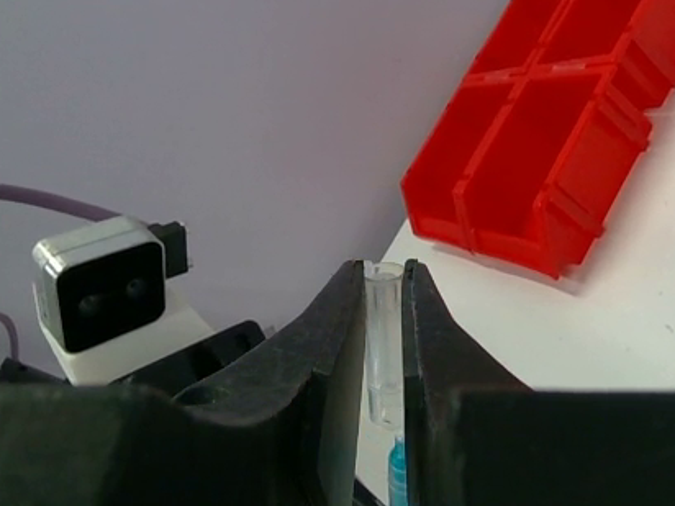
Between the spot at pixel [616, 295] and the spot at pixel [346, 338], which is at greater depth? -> spot at pixel [616, 295]
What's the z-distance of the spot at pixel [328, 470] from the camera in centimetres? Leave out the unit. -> 7.3
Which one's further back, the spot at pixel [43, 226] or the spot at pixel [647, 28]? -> spot at pixel [43, 226]
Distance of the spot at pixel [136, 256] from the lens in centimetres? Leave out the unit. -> 25.8
